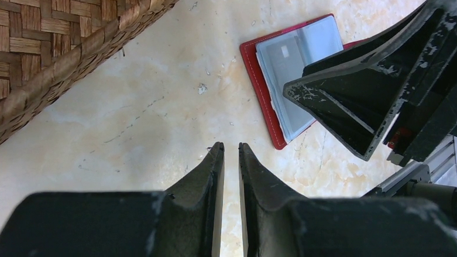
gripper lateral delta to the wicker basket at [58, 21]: Left by 10 centimeters
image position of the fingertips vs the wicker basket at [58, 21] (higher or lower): Lower
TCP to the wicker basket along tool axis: 5 centimeters
